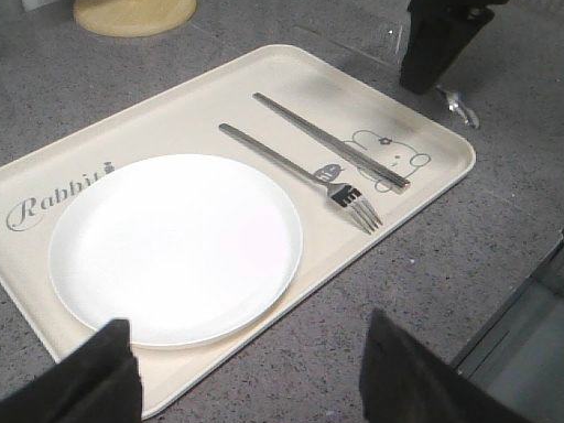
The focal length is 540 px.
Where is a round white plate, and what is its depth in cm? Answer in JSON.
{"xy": [181, 245], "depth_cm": 41.1}
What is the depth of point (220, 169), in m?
0.451
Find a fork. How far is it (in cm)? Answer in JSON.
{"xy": [347, 197], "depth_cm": 42.5}
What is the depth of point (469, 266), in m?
0.397
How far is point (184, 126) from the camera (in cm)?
51.4
